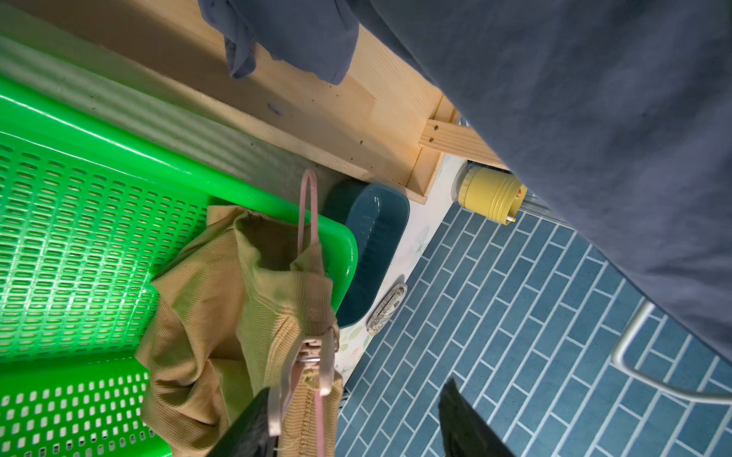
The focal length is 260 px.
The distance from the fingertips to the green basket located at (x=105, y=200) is 255 millimeters.
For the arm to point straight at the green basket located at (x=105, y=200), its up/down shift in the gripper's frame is 23 millimeters up.
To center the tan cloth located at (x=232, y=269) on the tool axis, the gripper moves 131 millimeters to the left and 54 millimeters down.
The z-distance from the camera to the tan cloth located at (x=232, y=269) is 269 millimeters.
